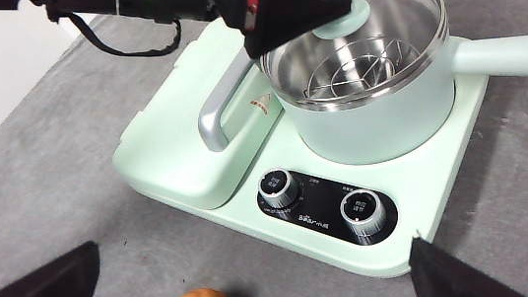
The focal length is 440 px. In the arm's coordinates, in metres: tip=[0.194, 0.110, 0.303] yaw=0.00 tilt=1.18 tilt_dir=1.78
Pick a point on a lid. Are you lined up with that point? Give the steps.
Lid: pixel (317, 74)
Spot straight below the gripper: below the picture
Error right in the picture ≈ -0.008 m
Error up in the picture ≈ 0.259 m
Picture right, in the arm's axes = (cos(yaw), sin(yaw)) = (cos(0.00), sin(0.00)) = (1.000, 0.000)
Picture up, in the arm's axes = (-sin(yaw), cos(yaw)) = (0.000, 1.000)
Move = error right × picture right + error up × picture up = -0.008 × (1.000, 0.000) + 0.259 × (0.000, 1.000) = (-0.008, 0.259) m
Target = tip + move = (0.194, 0.110) + (-0.008, 0.259) = (0.186, 0.369) m
Distance to move = √((-0.008)² + 0.259²) = 0.259 m
Lined up (within 0.02 m)? 0.259 ≥ 0.02, so no
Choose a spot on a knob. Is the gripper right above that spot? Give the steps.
Knob: pixel (278, 185)
Spot straight below the gripper: below the picture
Error right in the picture ≈ -0.073 m
Error up in the picture ≈ 0.193 m
Picture right, in the arm's axes = (cos(yaw), sin(yaw)) = (cos(0.00), sin(0.00)) = (1.000, 0.000)
Picture up, in the arm's axes = (-sin(yaw), cos(yaw)) = (0.000, 1.000)
Move = error right × picture right + error up × picture up = -0.073 × (1.000, 0.000) + 0.193 × (0.000, 1.000) = (-0.073, 0.193) m
Target = tip + move = (0.194, 0.110) + (-0.073, 0.193) = (0.121, 0.303) m
Distance to move = √((-0.073)² + 0.193²) = 0.206 m
Lined up (within 0.02 m)? 0.206 ≥ 0.02, so no
